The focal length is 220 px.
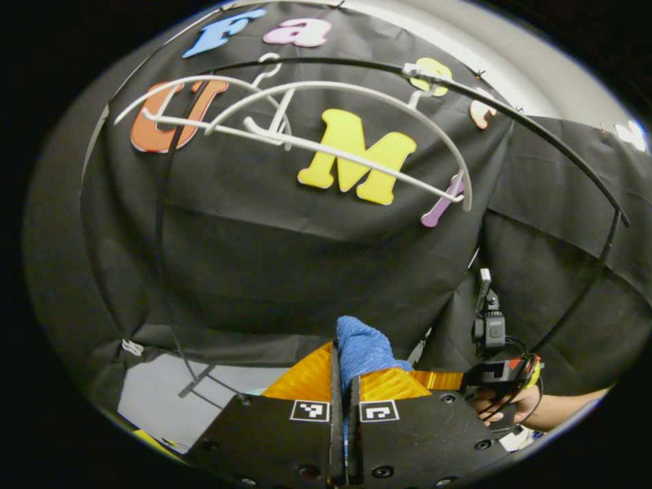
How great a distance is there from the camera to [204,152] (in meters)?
0.48

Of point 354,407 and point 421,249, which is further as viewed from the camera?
point 421,249

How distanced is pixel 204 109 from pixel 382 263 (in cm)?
83.9

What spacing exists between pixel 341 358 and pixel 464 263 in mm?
918

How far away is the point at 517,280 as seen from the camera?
2.362ft

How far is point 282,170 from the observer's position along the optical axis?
22.28 inches

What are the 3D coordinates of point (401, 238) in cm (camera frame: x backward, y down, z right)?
(-77.1, -2.8, 27.7)

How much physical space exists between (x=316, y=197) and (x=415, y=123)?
0.45 m

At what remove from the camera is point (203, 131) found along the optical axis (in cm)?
44.9

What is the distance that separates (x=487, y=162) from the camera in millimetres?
646

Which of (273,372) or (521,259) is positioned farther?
(273,372)

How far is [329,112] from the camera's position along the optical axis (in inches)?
20.30

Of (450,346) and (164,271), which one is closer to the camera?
(164,271)

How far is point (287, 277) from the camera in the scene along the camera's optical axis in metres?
0.71

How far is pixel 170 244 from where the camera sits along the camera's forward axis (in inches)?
21.94

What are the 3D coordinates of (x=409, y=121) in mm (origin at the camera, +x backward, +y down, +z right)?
(-583, -475, 265)

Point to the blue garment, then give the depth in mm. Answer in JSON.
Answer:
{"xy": [359, 348], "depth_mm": 119}

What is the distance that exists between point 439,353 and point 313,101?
123.6cm
